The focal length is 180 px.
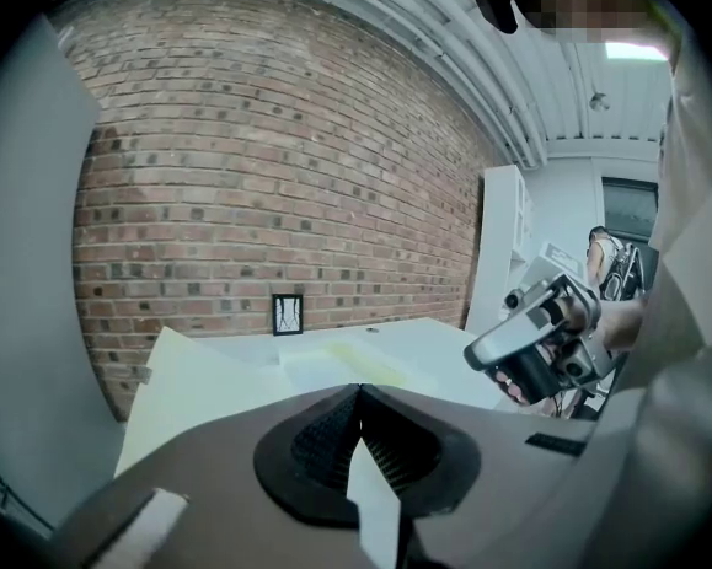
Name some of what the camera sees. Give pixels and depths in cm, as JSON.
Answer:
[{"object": "brick wall", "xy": [267, 166], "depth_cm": 54.9}]

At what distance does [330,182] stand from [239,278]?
490 mm

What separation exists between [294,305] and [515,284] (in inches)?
79.64

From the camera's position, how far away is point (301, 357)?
49.7cm

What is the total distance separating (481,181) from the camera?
1.339 m

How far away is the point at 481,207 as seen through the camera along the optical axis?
138.0 cm

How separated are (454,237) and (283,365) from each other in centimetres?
127.4

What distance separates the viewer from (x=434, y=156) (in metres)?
0.973

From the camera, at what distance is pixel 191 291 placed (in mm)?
487

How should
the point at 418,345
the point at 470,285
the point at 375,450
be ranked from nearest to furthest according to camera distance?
1. the point at 375,450
2. the point at 418,345
3. the point at 470,285

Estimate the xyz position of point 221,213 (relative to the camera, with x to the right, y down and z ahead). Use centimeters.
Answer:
(-42.7, -23.2, 50.4)

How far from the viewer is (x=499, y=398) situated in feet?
1.223

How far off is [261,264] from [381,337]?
0.536 metres

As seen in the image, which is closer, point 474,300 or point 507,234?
point 507,234

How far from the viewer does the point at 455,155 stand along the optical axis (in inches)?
42.76

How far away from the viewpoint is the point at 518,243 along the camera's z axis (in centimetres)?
118.4

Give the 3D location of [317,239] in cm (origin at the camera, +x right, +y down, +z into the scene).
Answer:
(-14.5, -17.5, 69.6)

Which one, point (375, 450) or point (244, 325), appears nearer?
point (375, 450)
